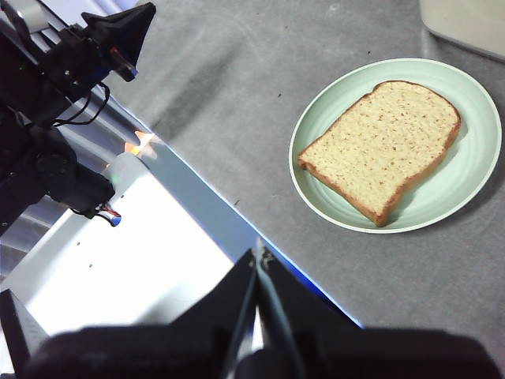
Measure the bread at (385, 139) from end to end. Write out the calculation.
Physical size: about 14.1 cm
Endpoints: (338, 193), (430, 90)
Apparent size = sqrt((430 - 338)^2 + (193 - 90)^2) = 138 px
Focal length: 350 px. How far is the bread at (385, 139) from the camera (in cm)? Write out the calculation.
Depth = focal length * physical size / apparent size = 350 * 14.1 / 138 = 35.8 cm
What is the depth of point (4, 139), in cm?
35.8
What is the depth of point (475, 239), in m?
0.306
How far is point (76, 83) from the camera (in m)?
0.383
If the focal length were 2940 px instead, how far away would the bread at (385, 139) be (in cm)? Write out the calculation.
Depth = focal length * physical size / apparent size = 2940 * 14.1 / 138 = 300.4 cm
